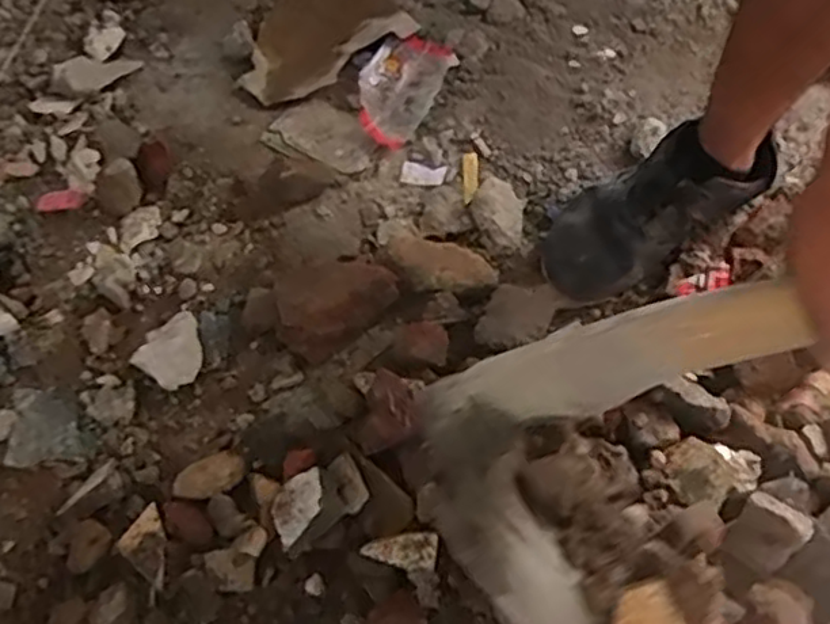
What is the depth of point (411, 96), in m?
0.882
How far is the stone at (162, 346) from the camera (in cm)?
77.4
